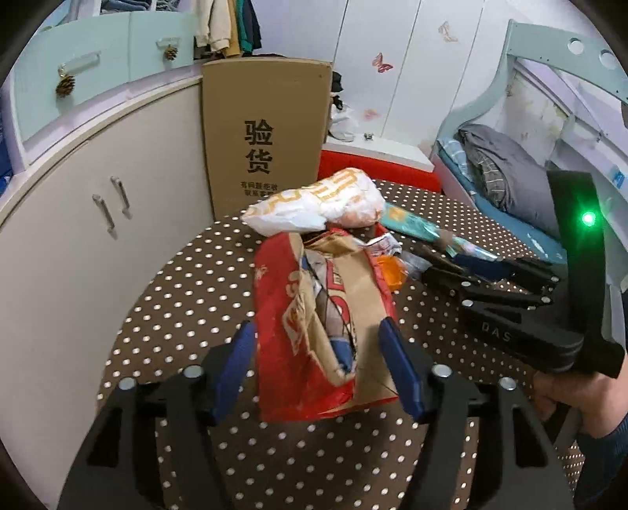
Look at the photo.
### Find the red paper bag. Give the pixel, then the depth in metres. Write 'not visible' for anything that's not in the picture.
298,314, 0.12 meters

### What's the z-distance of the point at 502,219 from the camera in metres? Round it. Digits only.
0.90

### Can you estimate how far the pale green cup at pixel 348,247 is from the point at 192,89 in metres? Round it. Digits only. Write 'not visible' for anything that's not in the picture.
not visible

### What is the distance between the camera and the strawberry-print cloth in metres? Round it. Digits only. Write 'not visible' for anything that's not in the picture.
not visible

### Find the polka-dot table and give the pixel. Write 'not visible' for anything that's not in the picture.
165,298

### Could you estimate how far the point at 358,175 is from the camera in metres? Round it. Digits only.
0.20

